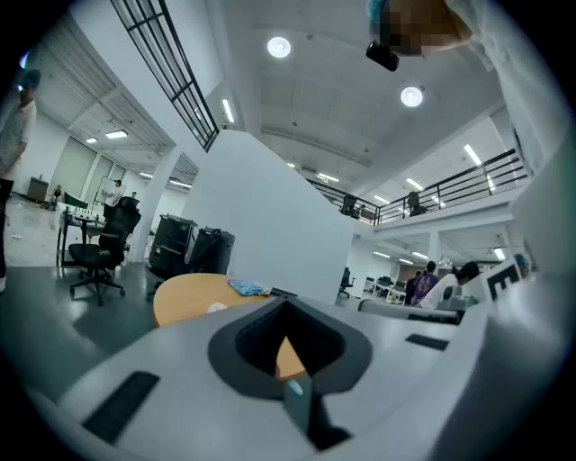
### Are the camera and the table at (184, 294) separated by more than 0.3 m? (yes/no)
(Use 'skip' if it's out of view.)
Yes.

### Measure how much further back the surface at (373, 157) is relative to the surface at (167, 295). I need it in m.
4.65

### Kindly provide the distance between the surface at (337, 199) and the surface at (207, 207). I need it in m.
4.67

